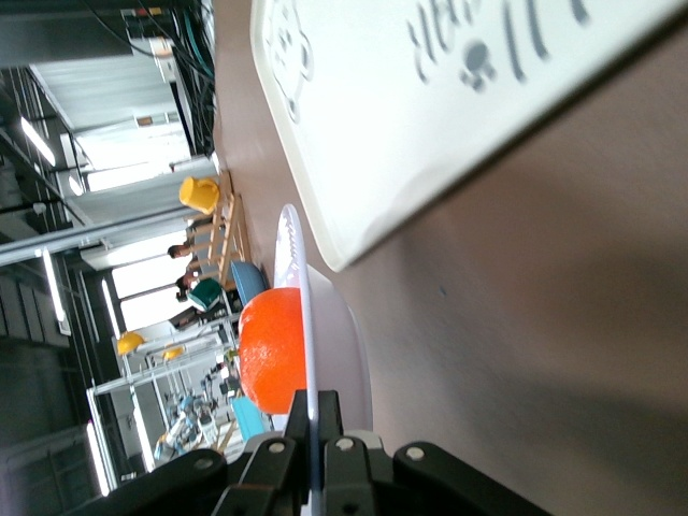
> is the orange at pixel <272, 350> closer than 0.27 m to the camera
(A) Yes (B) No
(A) Yes
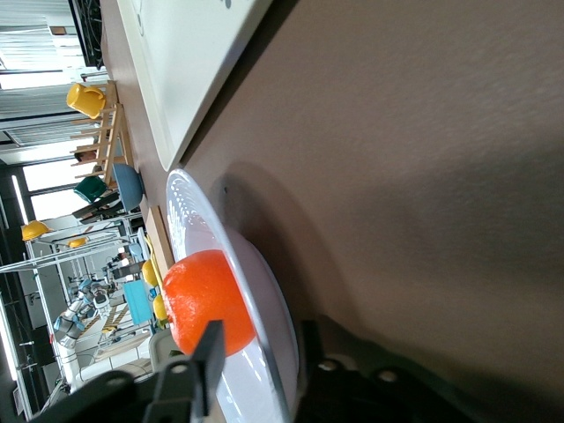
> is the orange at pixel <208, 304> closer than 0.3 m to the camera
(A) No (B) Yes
(B) Yes
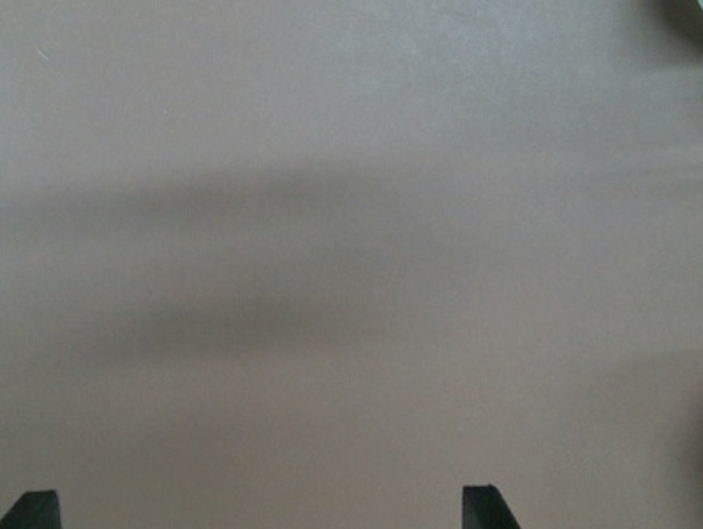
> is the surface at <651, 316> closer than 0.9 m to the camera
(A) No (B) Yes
(B) Yes
